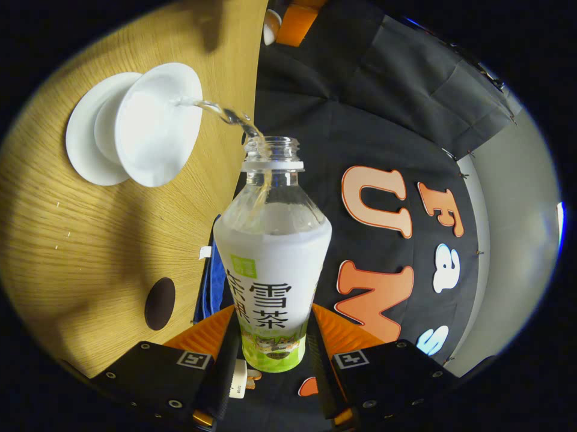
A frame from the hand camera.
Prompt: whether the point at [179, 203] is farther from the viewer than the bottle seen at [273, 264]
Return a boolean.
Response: True

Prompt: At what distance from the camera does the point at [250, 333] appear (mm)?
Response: 103

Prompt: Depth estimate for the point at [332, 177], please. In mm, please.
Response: 684

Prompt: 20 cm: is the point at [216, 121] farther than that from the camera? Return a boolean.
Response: True

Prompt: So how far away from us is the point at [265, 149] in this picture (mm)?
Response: 83

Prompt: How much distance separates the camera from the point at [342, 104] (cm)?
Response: 80

